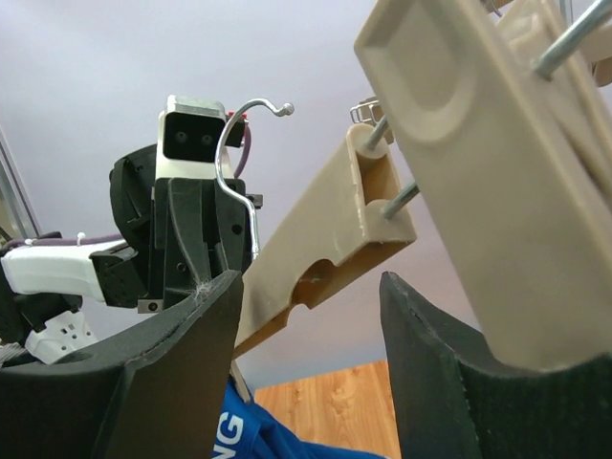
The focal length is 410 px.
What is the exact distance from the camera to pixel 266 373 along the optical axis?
865 mm

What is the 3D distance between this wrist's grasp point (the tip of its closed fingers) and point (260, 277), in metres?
0.021

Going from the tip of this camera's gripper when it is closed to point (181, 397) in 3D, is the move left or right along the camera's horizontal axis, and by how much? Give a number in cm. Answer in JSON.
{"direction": "left", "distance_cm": 2.9}

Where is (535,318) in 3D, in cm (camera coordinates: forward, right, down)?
(6.1, 3.5, 1.4)

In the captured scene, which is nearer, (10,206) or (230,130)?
(230,130)

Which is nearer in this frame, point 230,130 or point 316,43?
point 230,130

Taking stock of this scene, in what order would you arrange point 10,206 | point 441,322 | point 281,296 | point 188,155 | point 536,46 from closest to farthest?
point 536,46 < point 441,322 < point 281,296 < point 188,155 < point 10,206

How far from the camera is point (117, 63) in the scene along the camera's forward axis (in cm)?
72.3

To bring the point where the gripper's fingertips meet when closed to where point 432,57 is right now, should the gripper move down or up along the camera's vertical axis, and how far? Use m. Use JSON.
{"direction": "up", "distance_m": 0.047}

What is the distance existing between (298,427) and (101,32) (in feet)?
2.459

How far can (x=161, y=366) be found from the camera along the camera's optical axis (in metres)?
0.080

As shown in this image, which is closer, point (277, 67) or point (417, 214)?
point (277, 67)

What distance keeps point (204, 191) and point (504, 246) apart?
0.251 m

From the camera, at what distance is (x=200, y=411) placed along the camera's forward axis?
0.104 meters

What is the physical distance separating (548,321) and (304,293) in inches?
3.28

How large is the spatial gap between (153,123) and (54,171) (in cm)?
20.8

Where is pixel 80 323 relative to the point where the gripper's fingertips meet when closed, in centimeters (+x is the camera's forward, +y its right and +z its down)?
(41.5, -30.3, 10.8)

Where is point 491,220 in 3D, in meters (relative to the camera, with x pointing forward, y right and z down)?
(0.063, 0.029, -0.001)

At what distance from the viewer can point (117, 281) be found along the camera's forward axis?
39.9 cm

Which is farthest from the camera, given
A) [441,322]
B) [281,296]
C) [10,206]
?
[10,206]

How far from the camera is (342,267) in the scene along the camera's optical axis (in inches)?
4.35

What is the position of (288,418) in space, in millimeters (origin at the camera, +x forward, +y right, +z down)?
(723, -30, 331)

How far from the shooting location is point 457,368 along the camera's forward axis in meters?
0.063

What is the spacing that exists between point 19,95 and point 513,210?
89.5 centimetres

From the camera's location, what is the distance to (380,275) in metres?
0.803

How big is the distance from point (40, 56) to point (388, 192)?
2.730ft

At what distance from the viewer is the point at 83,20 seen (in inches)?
27.84
